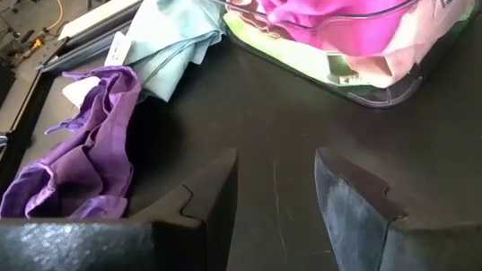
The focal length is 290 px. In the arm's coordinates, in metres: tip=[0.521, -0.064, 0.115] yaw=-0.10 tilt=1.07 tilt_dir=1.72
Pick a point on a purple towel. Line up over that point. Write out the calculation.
Purple towel: at (73, 185)
Where the gripper would land: (343, 238)
Gap right in the image ~ -0.215 m
Gap up in the image ~ 0.056 m
Image right, in the arm's axes = (cos(yaw), sin(yaw)) = (cos(-0.10), sin(-0.10)) = (0.995, -0.100)
Image up, in the arm's axes = (-sin(yaw), cos(yaw)) = (0.100, 0.995)
Move = gap right * image right + gap up * image up = -0.215 * (0.995, -0.100) + 0.056 * (0.100, 0.995) = (-0.208, 0.077) m
Target = tip + move = (0.521, -0.064) + (-0.208, 0.077) = (0.313, 0.013) m
Distance to move = sqrt((-0.208)**2 + 0.077**2) = 0.222 m
Already lined up (within 0.02 m)? 0.222 >= 0.02, so no
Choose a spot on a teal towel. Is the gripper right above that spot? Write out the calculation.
Teal towel: at (174, 30)
Where the gripper would land: (343, 238)
Gap right in the image ~ -0.134 m
Gap up in the image ~ 0.227 m
Image right, in the arm's axes = (cos(yaw), sin(yaw)) = (cos(-0.10), sin(-0.10)) = (0.995, -0.100)
Image up, in the arm's axes = (-sin(yaw), cos(yaw)) = (0.100, 0.995)
Move = gap right * image right + gap up * image up = -0.134 * (0.995, -0.100) + 0.227 * (0.100, 0.995) = (-0.111, 0.239) m
Target = tip + move = (0.521, -0.064) + (-0.111, 0.239) = (0.410, 0.175) m
Distance to move = sqrt((-0.111)**2 + 0.239**2) = 0.264 m
Lined up (within 0.02 m)? 0.264 >= 0.02, so no
